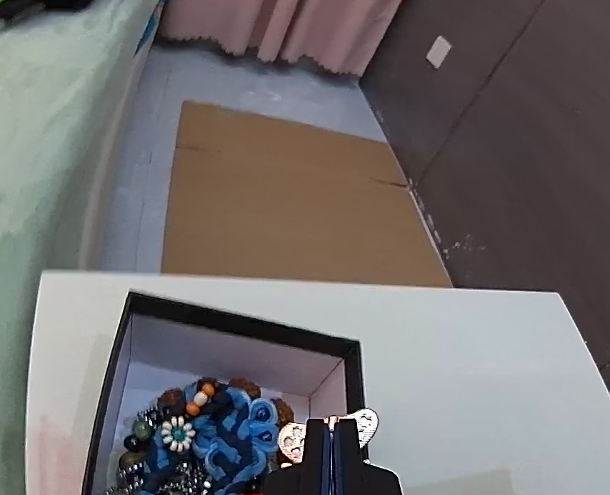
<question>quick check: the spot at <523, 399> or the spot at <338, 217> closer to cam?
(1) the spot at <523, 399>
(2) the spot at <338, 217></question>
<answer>1</answer>
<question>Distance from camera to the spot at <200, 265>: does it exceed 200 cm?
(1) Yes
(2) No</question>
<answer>2</answer>
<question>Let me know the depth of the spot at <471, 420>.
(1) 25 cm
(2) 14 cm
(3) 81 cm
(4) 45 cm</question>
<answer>1</answer>
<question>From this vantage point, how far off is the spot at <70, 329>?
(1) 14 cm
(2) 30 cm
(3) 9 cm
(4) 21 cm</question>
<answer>4</answer>
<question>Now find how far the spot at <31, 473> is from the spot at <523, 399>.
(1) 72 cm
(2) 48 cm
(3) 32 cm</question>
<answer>3</answer>
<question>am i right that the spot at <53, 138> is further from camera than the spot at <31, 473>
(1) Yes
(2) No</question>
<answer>1</answer>
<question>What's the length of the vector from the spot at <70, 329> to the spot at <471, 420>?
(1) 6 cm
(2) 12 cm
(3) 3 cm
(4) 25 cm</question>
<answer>4</answer>
